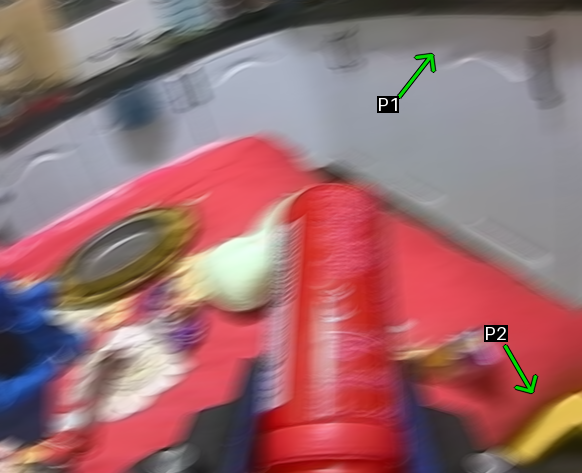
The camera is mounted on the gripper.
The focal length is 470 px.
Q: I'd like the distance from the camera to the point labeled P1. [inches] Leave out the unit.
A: 37.3
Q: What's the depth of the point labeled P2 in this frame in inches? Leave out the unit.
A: 9.5
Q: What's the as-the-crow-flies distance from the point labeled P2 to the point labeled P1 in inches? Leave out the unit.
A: 34.6
